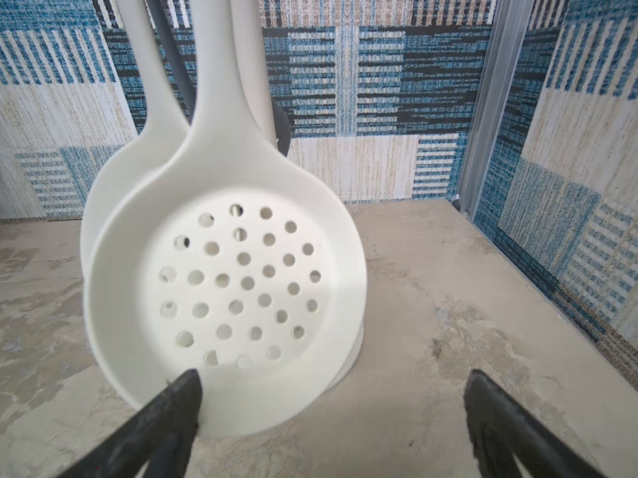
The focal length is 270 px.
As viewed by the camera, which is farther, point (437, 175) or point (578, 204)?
point (437, 175)

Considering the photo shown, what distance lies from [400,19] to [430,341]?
408mm

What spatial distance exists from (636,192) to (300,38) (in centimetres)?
43.0

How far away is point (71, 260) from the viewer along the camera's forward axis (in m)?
0.382

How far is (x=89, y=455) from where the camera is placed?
6.4cm

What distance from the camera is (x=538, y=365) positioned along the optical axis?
0.227 metres

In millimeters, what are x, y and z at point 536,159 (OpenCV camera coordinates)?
(298, -102, 350)

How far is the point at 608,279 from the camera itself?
0.267 m

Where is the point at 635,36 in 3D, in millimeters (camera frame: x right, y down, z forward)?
(290, -173, 227)

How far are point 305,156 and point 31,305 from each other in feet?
1.284

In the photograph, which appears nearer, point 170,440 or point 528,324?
point 170,440

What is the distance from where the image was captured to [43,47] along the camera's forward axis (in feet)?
1.290

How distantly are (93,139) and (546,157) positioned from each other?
2.203ft

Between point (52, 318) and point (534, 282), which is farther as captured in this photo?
point (534, 282)

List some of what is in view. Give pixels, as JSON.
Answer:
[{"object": "perforated bowl", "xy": [229, 290]}]

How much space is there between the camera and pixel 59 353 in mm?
264

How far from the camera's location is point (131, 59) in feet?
1.317

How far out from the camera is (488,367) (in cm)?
22.8
